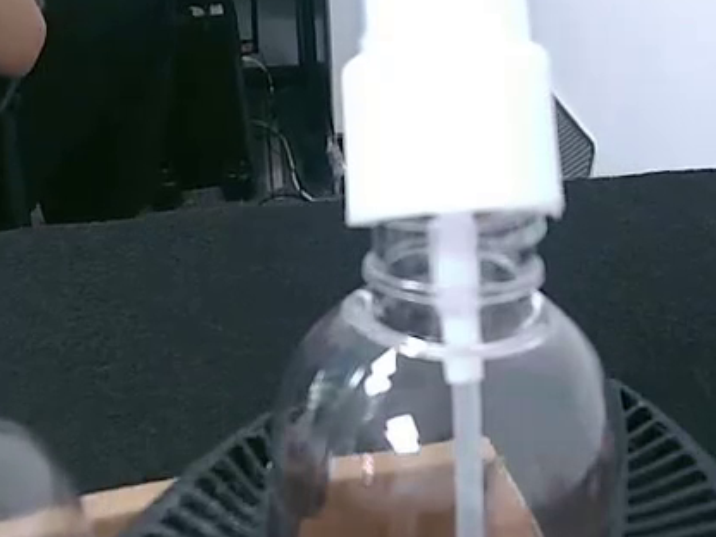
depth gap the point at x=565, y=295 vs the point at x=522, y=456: 16 cm.
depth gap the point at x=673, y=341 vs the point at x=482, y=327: 14 cm.
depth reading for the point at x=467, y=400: 10 cm.
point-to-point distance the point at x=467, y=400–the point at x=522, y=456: 1 cm.
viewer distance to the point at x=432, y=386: 10 cm.
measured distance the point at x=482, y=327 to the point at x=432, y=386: 1 cm.
